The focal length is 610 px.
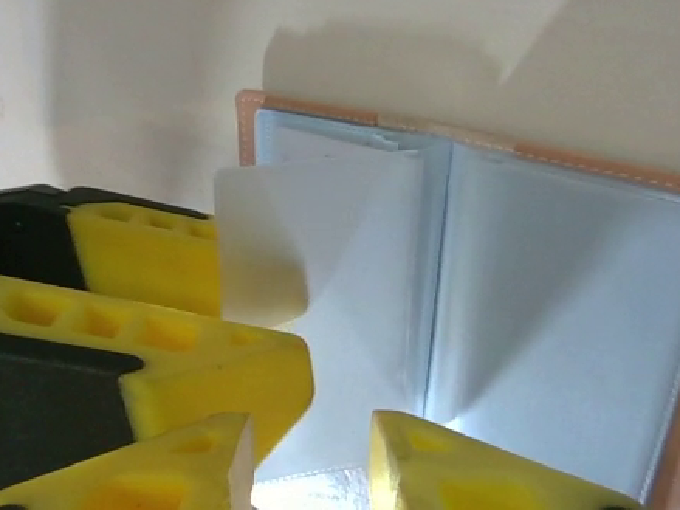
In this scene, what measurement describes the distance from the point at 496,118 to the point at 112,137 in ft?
0.66

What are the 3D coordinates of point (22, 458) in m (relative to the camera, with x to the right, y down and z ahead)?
(-0.051, 0.033, 0.097)

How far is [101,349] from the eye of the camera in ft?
0.32

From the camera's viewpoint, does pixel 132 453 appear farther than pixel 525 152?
No

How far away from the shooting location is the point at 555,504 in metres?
0.07

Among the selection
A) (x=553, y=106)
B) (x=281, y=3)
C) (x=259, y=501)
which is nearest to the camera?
(x=553, y=106)

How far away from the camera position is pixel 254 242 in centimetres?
14.8

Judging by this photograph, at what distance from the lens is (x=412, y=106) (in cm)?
16.9

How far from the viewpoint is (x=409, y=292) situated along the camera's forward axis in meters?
0.18

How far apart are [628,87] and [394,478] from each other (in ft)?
0.33

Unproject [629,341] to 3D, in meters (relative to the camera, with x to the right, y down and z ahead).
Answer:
(0.065, 0.019, 0.141)

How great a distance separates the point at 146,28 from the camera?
0.24 metres

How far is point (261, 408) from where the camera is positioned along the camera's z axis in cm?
11.0

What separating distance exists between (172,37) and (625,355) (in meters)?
0.19

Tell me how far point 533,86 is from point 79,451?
4.83 inches

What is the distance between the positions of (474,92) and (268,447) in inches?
3.91

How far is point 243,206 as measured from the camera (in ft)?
0.47

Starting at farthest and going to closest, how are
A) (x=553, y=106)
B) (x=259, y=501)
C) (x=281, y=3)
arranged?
1. (x=259, y=501)
2. (x=281, y=3)
3. (x=553, y=106)

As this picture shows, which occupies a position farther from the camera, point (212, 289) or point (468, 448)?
point (212, 289)

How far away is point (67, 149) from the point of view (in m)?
0.32

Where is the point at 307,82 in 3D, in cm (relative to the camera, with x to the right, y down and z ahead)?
(-1.0, -5.5, 19.1)

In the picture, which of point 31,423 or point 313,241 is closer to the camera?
point 31,423

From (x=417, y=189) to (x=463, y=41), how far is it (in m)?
0.04
